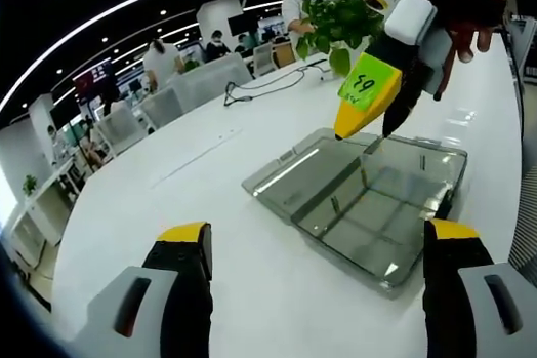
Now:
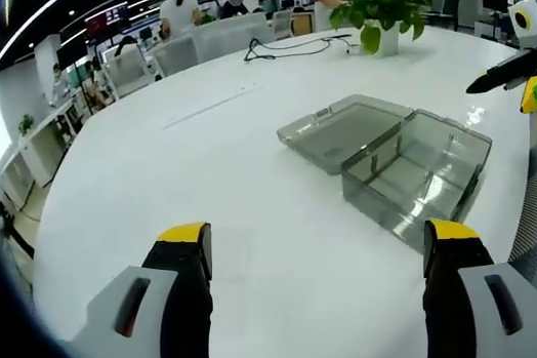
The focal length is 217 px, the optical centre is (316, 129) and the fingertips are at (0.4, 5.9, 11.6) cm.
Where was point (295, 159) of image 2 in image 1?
[261, 210]
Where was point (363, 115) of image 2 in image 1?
[327, 150]
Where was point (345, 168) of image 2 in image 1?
[299, 219]
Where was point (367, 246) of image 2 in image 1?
[332, 295]
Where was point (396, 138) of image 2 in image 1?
[359, 173]
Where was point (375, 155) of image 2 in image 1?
[334, 196]
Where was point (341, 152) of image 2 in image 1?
[300, 197]
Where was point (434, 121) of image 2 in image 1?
[401, 144]
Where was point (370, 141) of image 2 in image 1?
[330, 181]
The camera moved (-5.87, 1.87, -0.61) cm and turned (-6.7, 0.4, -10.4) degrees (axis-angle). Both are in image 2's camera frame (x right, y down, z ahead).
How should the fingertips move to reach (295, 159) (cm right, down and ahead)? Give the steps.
In image 1: (261, 210)
Lens distortion: too large to triangulate
Depth ≈ 28.4 cm
Right of the camera = (x - centre x) × depth / focal length = (295 - 316) × 28.4 / 217 = -2.7 cm
Down from the camera = (y - centre y) × depth / focal length = (159 - 129) × 28.4 / 217 = 3.9 cm
Offset = (right, down, depth) - fingertips = (-2.7, 3.9, 28.4) - (0.4, 5.9, 11.6) = (-3.1, -2.0, 16.8) cm
Would the fingertips close on that exact spot? no
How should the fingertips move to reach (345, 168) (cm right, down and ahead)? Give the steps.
In image 1: (299, 219)
Lens distortion: small
With the camera's turn undone = (299, 219) rotated by (6.7, -0.4, 10.4) degrees = (285, 186)
Disparity in x = 285 - 345 = -60 px
Pixels from centre = 285 - 316 = -31 px
Depth = (focal length × move right - pixels from centre × move ahead) / disparity = (217 × (-5.87) - (-31) × (-0.61)) / (-60) = (-1273.79 - 18.91) / (-60) = -1292.7 / (-60) = 21.5 cm
Right of the camera = (x - centre x) × depth / focal length = (345 - 316) × 21.5 / 217 = 2.9 cm
Down from the camera = (y - centre y) × depth / focal length = (168 - 129) × 21.5 / 217 = 3.9 cm
Offset = (right, down, depth) - fingertips = (2.9, 3.9, 21.5) - (0.4, 5.9, 11.6) = (2.5, -2.0, 9.9) cm
Would the fingertips close on that exact spot? no
